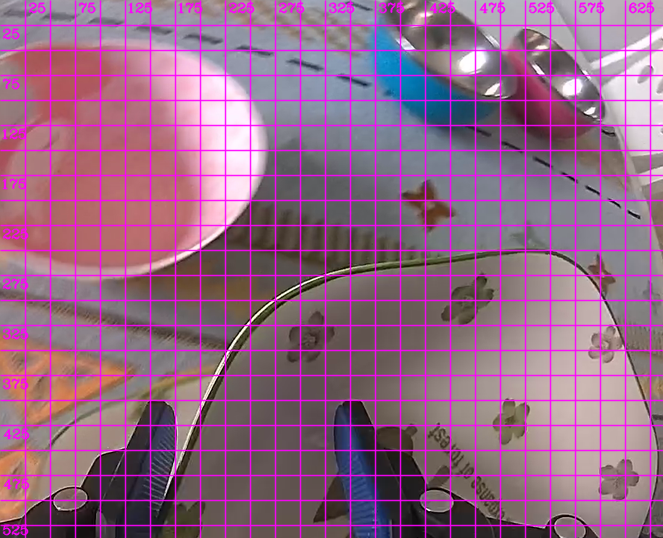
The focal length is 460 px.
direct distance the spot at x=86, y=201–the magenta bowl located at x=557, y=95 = 39cm
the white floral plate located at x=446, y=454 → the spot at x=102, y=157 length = 23cm
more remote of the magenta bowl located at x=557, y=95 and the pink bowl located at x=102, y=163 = the magenta bowl
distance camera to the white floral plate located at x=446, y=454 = 14cm
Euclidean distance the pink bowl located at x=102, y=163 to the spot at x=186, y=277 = 8cm
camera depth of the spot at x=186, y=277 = 23cm
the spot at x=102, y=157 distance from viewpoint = 23cm
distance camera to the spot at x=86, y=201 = 22cm
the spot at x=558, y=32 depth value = 63cm
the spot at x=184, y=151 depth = 24cm
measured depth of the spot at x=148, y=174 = 24cm
